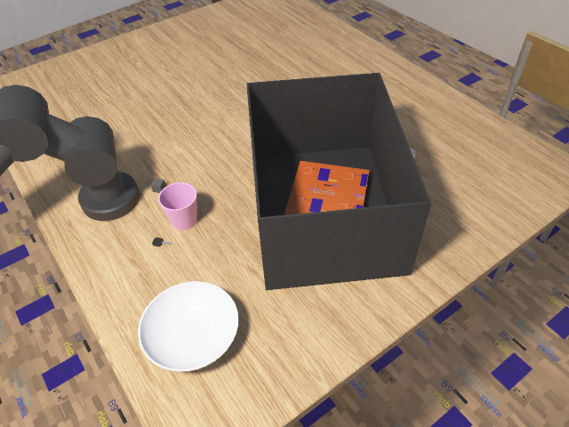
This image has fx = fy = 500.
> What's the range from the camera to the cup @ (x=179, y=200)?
approximately 112.7 centimetres
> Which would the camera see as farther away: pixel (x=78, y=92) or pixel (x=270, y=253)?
pixel (x=78, y=92)
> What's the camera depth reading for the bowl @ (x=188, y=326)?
approximately 95.3 centimetres
